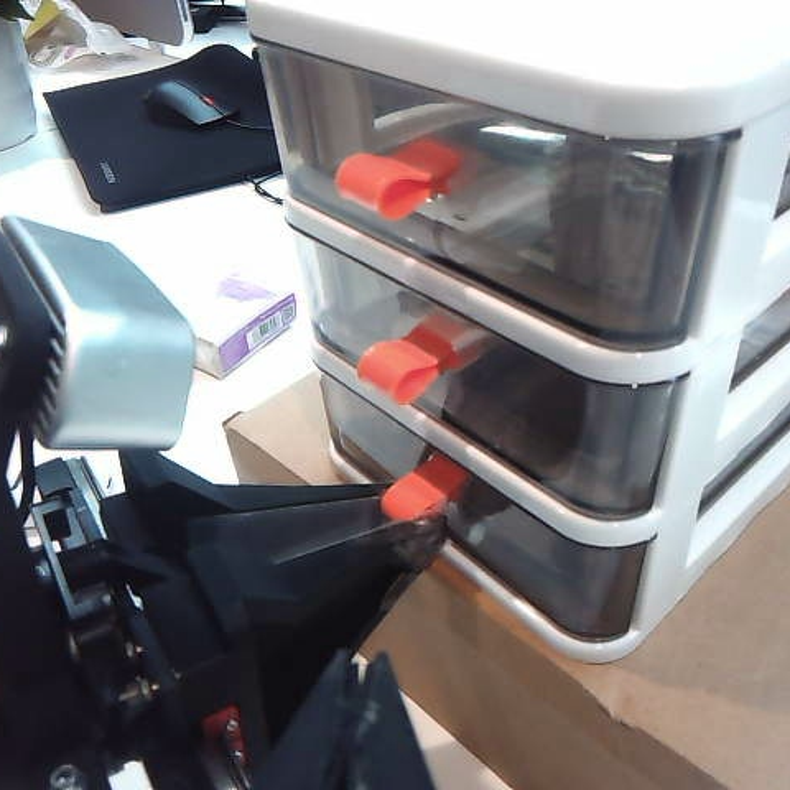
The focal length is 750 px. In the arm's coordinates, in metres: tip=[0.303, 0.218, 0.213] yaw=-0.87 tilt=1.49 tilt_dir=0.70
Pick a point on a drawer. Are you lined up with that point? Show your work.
Drawer: at (672, 331)
Spot straight below the gripper: below the picture
Offset right in the picture: about 0.053 m
Offset up in the picture: about 0.068 m
Picture right, in the arm's axes = (cos(yaw), sin(yaw)) = (cos(-0.87), sin(-0.87)) = (0.645, -0.764)
Picture up, in the arm's axes = (-sin(yaw), cos(yaw)) = (0.764, 0.645)
Move = offset right * picture right + offset up * picture up = 0.053 * (0.645, -0.764) + 0.068 * (0.764, 0.645) = (0.086, 0.003) m
New position = tip + move = (0.303, 0.218) + (0.086, 0.003) = (0.389, 0.221) m
Length of the move = sqrt(0.086^2 + 0.003^2) = 0.086 m
Lined up (within 0.02 m)? 0.086 >= 0.02, so no
